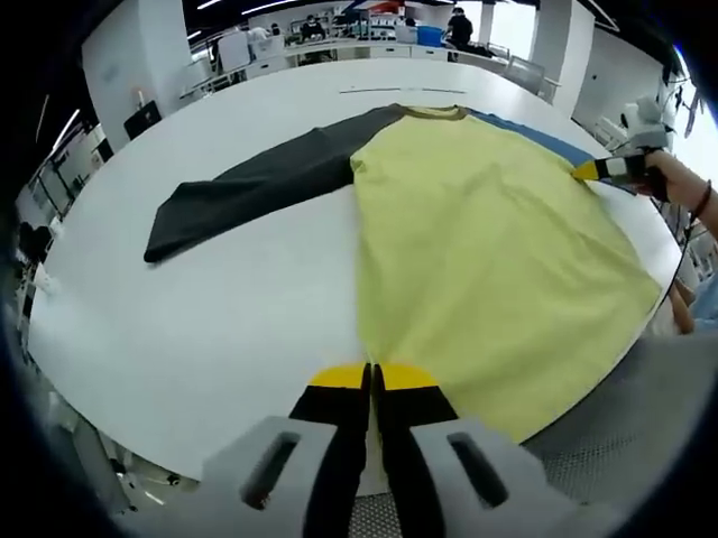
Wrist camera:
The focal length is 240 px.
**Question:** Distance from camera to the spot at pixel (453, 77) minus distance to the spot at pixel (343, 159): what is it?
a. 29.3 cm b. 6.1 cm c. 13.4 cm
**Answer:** a.

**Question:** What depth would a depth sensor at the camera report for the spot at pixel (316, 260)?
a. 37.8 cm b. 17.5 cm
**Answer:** b.

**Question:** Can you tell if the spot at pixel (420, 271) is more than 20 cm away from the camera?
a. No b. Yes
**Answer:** a.

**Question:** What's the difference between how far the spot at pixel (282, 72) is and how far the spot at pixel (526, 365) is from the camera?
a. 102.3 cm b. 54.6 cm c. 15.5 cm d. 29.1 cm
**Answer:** b.

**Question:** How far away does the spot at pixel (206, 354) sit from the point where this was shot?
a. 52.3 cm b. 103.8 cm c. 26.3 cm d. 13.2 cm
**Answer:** d.

